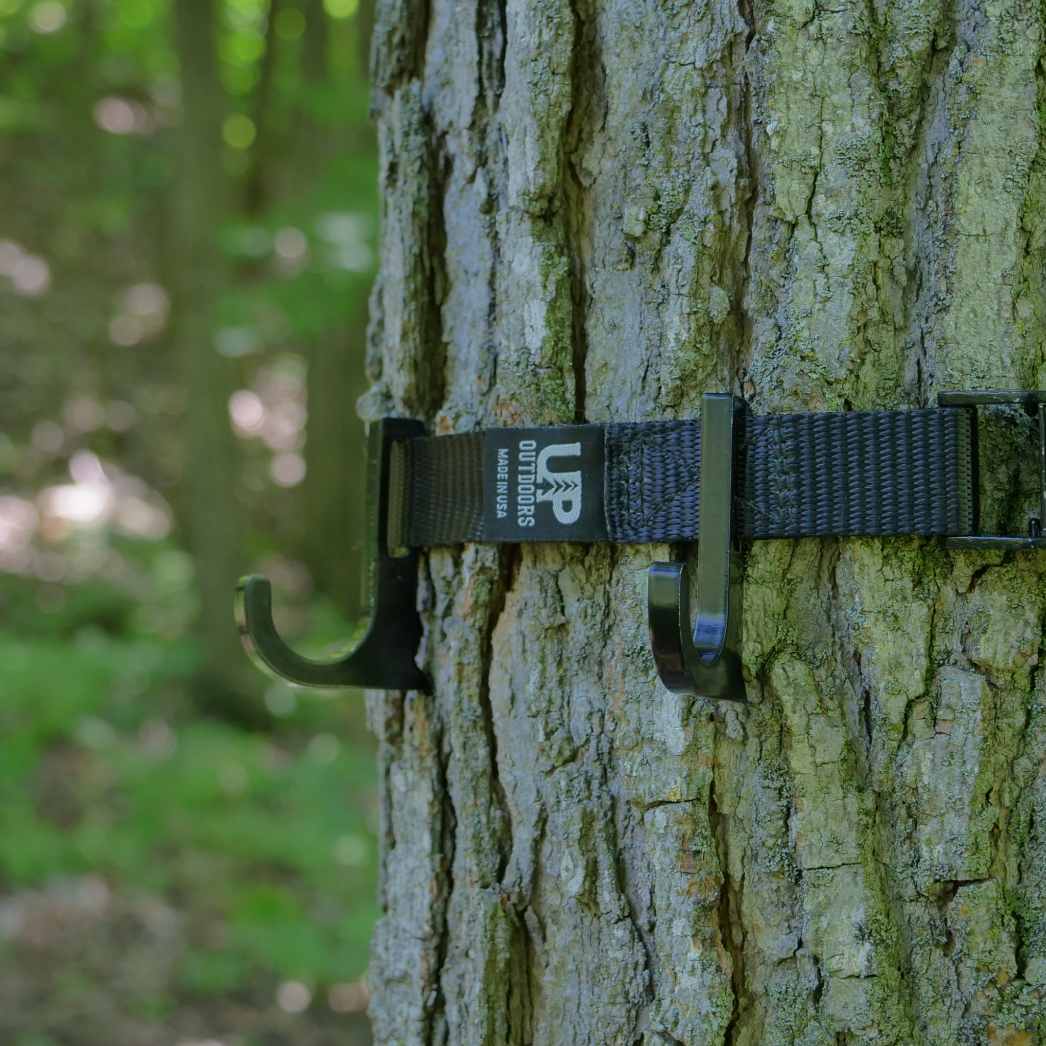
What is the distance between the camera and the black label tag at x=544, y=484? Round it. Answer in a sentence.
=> The range from the camera to the black label tag at x=544, y=484 is 37 cm.
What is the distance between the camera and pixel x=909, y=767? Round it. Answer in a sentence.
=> The range from the camera to pixel x=909, y=767 is 34 cm.
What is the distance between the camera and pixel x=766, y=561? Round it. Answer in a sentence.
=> The range from the camera to pixel x=766, y=561 is 35 cm.
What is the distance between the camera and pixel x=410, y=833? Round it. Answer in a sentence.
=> The range from the camera to pixel x=410, y=833 is 40 cm.
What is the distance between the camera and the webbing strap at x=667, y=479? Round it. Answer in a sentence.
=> The range from the camera to the webbing strap at x=667, y=479 is 35 cm.
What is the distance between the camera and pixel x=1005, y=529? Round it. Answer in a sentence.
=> The range from the camera to pixel x=1005, y=529 is 34 cm.
